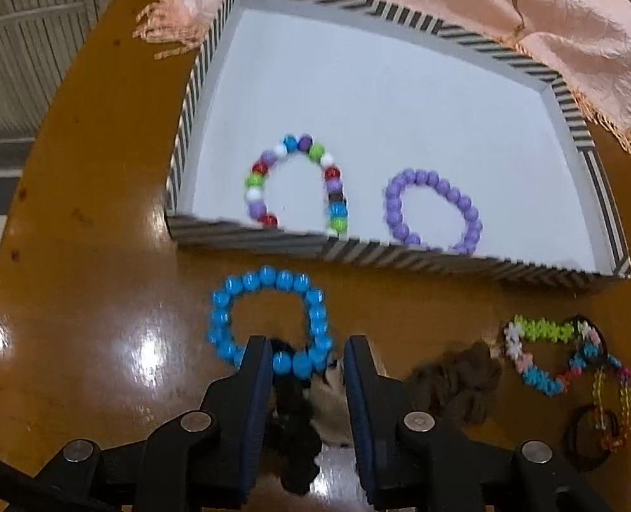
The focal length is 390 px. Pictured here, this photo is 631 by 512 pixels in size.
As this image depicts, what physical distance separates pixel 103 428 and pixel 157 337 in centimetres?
5.6

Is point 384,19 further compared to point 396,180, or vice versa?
point 384,19

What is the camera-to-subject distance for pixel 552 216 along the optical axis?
276 millimetres

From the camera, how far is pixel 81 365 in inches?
6.60

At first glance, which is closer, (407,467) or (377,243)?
(407,467)

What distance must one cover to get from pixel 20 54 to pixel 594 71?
3.623ft

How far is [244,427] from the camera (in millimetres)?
80

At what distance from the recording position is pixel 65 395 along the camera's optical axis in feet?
0.523

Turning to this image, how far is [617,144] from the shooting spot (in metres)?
0.371

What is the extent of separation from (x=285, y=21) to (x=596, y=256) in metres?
0.332

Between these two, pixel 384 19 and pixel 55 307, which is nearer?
pixel 55 307

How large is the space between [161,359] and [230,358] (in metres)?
0.036

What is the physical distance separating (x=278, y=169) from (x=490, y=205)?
153 millimetres

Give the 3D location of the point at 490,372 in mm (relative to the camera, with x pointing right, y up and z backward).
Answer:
(95, -64, -192)

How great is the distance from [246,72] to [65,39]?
2.327 feet

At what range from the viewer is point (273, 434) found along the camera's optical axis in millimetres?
169

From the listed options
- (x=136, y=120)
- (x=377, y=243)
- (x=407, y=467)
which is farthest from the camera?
(x=136, y=120)

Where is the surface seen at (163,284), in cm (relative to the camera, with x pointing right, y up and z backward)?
(-7.9, -1.5, -19.4)

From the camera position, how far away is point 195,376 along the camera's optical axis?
0.590 feet

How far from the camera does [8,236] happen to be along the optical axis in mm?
180

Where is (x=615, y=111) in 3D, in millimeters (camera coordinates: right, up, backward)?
(393, 186, -372)

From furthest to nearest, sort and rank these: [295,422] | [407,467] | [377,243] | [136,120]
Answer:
[136,120]
[377,243]
[295,422]
[407,467]

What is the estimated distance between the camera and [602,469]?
0.664ft
